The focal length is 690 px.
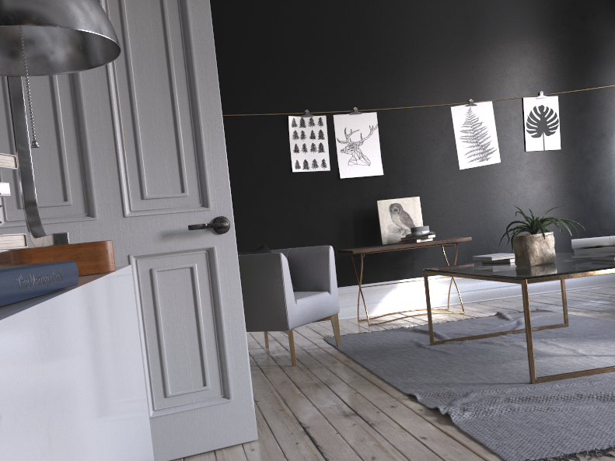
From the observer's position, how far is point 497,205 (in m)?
7.37

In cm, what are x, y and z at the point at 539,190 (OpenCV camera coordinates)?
(248, -43, 747)

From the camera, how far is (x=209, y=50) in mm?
3072

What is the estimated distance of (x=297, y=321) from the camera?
15.8 ft

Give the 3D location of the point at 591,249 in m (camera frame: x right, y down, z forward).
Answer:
(1.68, 0.11, 4.12)

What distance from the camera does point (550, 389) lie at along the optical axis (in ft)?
11.3

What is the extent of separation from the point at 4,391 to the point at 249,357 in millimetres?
5016

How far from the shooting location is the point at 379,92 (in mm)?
7153

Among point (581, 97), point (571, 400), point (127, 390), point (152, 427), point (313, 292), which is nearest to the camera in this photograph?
point (127, 390)

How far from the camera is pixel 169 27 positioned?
302cm

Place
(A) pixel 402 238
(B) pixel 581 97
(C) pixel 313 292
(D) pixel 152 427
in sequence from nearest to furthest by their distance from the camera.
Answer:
(D) pixel 152 427 → (C) pixel 313 292 → (A) pixel 402 238 → (B) pixel 581 97

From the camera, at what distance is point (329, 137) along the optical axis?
704 centimetres

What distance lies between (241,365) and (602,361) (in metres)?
2.17

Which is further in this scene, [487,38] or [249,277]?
[487,38]

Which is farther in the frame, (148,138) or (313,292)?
(313,292)

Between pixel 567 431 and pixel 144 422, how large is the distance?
6.44 feet

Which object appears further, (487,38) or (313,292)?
(487,38)

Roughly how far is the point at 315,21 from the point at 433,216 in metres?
2.32

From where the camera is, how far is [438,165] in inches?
286

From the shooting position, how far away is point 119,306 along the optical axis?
1195 mm

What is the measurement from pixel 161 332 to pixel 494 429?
1474 mm

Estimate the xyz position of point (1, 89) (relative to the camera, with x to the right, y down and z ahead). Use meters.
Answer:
(-1.20, -0.55, 2.71)

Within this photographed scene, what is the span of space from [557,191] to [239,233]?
11.4 ft
